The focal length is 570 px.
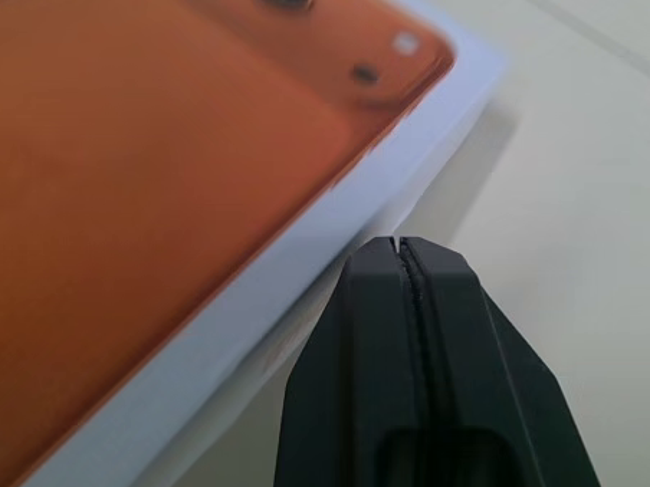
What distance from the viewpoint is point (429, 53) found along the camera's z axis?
13.0 cm

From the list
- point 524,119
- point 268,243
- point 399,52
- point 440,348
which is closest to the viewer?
point 440,348

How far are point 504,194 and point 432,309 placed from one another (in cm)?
10.5

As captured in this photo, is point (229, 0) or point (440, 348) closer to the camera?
point (440, 348)

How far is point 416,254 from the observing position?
0.082 meters

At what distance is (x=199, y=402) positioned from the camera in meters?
0.077

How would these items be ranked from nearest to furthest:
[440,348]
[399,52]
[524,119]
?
1. [440,348]
2. [399,52]
3. [524,119]

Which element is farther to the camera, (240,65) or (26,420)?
(240,65)

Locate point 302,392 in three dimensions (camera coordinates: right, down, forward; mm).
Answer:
(-2, 17, 65)

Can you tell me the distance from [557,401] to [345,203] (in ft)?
0.159

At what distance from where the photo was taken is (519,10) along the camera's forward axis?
0.711 feet

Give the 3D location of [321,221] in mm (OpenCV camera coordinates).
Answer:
(-1, -4, 95)

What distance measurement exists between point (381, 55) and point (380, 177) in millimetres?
37

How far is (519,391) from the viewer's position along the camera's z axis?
6.3 centimetres

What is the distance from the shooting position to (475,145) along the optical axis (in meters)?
0.172

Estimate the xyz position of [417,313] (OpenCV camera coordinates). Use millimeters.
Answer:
(12, 9, 72)

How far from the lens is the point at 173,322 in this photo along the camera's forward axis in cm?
8.3

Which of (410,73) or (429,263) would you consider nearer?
(429,263)

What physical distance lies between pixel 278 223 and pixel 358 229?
0.045 ft

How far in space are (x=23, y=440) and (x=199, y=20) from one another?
0.285 ft

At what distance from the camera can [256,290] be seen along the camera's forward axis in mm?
86

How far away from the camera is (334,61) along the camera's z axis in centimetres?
12.1
